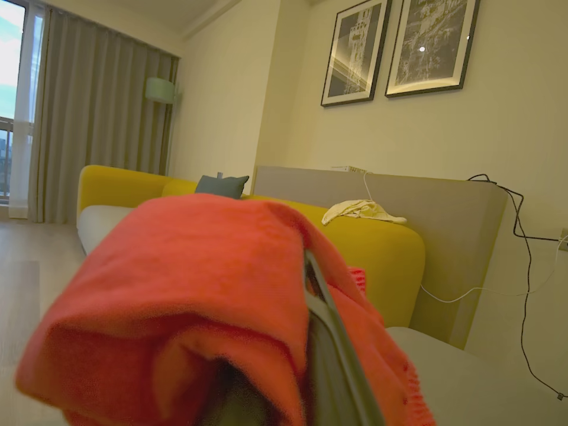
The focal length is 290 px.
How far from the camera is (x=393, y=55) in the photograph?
5.512ft

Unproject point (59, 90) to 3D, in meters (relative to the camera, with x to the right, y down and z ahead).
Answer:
(-2.231, -1.215, 2.901)

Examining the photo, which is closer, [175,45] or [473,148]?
[473,148]

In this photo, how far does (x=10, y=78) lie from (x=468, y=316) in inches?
161.66

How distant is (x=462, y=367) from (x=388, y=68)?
1.57 metres

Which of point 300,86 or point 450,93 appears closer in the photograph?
point 450,93

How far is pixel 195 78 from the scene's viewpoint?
301.9cm

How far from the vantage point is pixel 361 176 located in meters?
1.40

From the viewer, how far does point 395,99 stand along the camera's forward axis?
165.7 cm

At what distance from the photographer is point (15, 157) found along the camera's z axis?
289.7 centimetres

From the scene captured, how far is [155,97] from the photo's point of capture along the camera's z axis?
10.692 ft

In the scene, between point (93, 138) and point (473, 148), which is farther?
point (93, 138)

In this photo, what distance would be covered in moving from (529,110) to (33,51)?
4.00 m

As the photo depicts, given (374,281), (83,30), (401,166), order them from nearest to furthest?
(374,281), (401,166), (83,30)

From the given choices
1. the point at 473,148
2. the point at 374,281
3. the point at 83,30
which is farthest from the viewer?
the point at 83,30

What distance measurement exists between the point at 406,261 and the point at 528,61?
1.02 meters

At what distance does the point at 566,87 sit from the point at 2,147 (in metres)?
4.27

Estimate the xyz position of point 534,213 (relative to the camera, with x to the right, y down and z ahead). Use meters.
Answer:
(0.987, 0.002, 1.127)

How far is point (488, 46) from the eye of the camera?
130.8 cm

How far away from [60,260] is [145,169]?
1.74 m

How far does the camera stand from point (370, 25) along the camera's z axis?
1.80 m

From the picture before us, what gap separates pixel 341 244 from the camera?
111.3 cm

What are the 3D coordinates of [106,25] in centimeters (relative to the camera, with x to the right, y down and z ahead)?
(-178.0, -187.7, 291.2)
